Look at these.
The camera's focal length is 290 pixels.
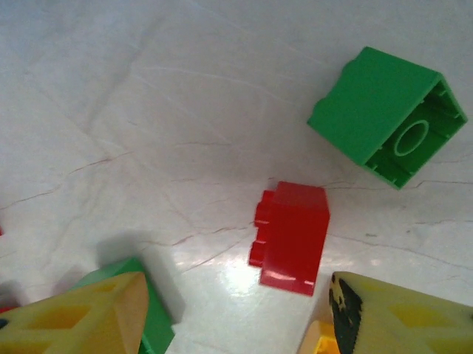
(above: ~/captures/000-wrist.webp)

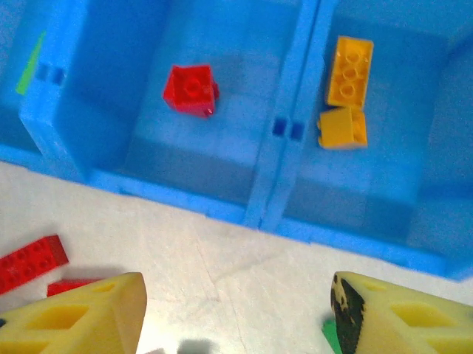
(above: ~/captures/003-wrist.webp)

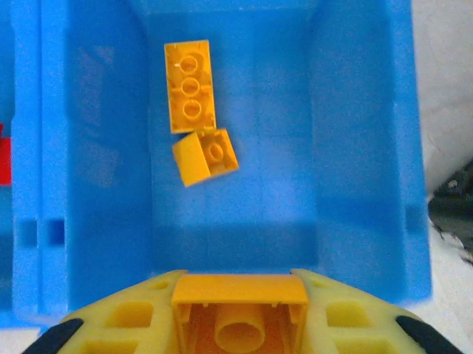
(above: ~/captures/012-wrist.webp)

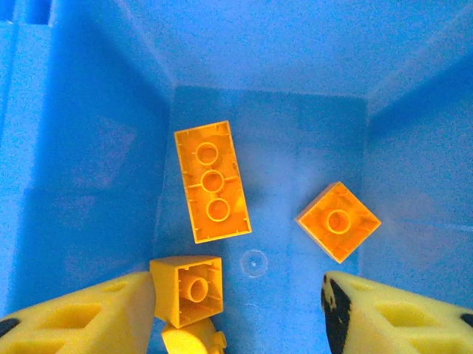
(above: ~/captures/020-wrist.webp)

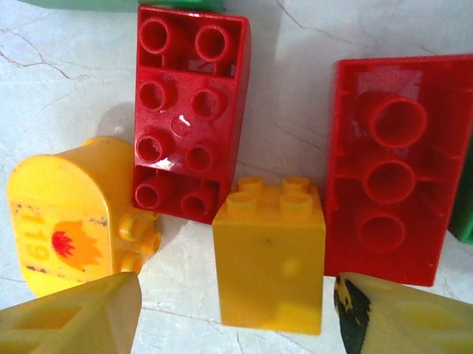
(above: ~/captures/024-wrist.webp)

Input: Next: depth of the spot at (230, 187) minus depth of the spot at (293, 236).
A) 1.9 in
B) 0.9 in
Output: B) 0.9 in
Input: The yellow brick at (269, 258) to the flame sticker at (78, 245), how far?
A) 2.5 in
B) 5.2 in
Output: A) 2.5 in
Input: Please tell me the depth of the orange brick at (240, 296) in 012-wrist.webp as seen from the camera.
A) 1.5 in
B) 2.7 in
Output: B) 2.7 in
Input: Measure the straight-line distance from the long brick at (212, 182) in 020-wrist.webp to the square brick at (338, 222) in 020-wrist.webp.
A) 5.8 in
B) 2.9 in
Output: B) 2.9 in
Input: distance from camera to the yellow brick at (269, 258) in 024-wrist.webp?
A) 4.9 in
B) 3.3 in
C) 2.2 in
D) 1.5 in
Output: B) 3.3 in
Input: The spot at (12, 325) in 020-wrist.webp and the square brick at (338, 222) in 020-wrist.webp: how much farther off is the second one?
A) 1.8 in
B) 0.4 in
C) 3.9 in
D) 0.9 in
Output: C) 3.9 in
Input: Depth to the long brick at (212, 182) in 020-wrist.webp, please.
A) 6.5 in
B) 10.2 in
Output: A) 6.5 in
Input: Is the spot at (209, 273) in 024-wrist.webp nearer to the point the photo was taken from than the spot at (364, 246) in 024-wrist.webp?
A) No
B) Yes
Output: A) No
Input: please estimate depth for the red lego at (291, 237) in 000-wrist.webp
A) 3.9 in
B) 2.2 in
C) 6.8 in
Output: A) 3.9 in
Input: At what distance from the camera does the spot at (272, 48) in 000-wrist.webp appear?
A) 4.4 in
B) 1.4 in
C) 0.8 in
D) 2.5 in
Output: A) 4.4 in
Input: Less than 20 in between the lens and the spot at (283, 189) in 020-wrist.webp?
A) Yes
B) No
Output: A) Yes
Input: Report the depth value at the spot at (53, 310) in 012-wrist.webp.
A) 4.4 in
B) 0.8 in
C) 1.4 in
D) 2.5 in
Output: A) 4.4 in
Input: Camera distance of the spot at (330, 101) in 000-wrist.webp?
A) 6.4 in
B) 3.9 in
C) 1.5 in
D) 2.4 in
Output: B) 3.9 in
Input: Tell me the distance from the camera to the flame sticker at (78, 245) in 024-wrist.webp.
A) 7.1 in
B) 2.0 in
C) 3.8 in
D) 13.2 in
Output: C) 3.8 in
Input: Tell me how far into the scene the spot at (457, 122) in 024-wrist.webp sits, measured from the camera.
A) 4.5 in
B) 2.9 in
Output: B) 2.9 in
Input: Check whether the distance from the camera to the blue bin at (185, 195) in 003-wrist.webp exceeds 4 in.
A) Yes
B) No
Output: A) Yes
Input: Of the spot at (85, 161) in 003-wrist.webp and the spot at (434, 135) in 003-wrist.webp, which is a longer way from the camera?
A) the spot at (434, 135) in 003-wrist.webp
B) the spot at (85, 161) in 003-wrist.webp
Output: A) the spot at (434, 135) in 003-wrist.webp
